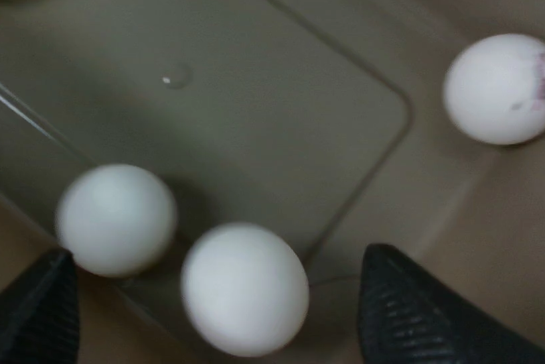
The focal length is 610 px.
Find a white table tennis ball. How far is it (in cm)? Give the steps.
Pixel: (505, 94)
Opposite edges: (506, 34), (506, 144)
Apparent size = 144 - 34 = 110 px
Actual size ≈ 3.9 cm
Distance from the camera = focal length · actual size / apparent size = 610 · 3.9 / 110 = 21.6 cm
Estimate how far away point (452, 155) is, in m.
0.239
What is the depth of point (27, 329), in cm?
8.9
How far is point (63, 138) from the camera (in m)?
0.250
